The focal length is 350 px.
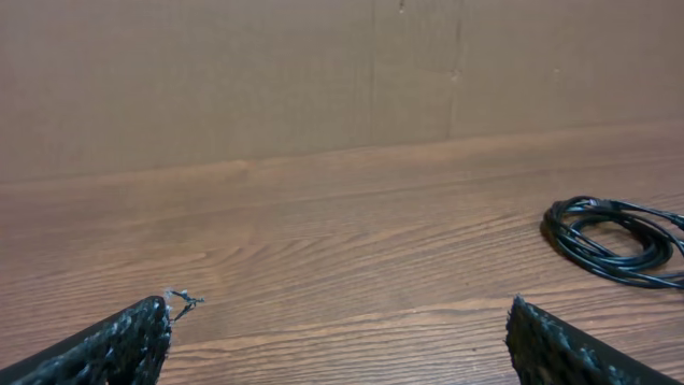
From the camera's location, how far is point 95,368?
6.8 centimetres

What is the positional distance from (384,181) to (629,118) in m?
0.571

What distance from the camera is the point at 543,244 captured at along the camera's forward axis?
379 mm

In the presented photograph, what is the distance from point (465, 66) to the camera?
60.0 cm

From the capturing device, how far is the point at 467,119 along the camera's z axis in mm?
647

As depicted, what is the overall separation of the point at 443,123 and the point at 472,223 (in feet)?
0.917

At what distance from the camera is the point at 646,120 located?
69.8cm

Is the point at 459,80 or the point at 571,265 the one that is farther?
the point at 459,80

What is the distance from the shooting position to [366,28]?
54.7 centimetres

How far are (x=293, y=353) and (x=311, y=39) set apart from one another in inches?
17.76

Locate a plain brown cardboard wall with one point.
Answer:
(213, 85)

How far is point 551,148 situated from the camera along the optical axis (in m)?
0.597

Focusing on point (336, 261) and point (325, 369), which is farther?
point (336, 261)

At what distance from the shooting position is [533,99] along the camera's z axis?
650mm

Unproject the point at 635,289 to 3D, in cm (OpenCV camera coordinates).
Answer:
(27.0, 9.0, 31.7)

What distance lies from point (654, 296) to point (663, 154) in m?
0.382

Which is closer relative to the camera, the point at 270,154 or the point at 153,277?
the point at 153,277

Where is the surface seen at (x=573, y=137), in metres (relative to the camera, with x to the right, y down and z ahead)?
(0.429, -0.103, 0.641)
